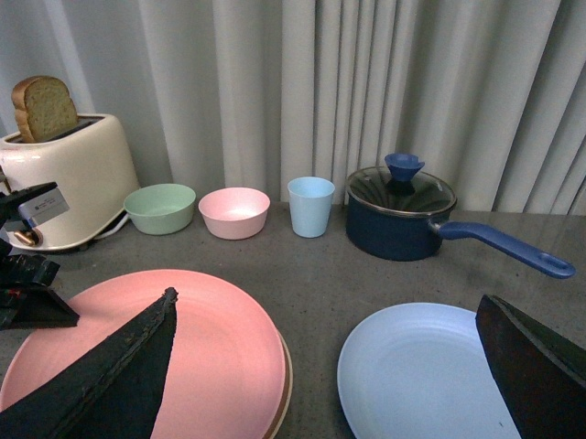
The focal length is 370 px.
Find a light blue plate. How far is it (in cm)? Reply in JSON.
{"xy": [431, 375], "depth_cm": 37.3}
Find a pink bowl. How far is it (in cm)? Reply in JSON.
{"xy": [235, 210], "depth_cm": 64.6}
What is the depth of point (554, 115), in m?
0.58
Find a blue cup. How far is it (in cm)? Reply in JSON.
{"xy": [311, 205], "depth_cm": 55.9}
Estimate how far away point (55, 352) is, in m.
0.33
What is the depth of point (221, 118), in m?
0.63
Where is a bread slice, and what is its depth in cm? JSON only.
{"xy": [45, 105], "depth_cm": 52.4}
